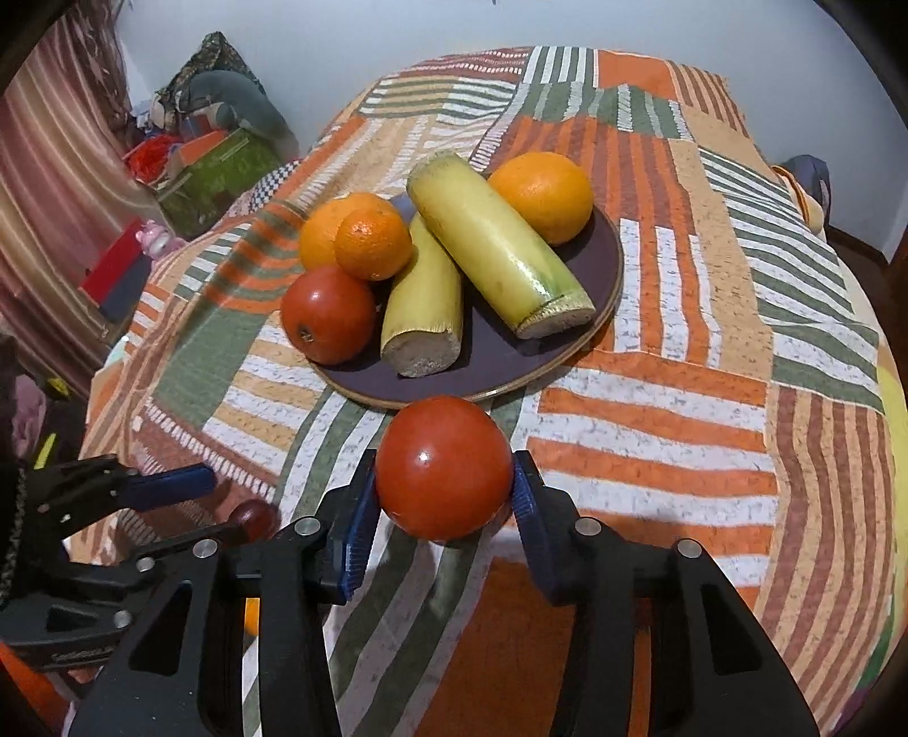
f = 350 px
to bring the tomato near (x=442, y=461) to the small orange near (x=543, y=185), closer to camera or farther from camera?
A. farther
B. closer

A

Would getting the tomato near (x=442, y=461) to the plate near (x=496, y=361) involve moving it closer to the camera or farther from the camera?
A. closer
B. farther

B

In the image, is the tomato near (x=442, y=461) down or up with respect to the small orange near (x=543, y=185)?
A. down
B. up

A

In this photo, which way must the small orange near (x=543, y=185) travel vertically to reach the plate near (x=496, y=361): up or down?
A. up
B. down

B

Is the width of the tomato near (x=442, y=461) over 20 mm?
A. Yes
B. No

A

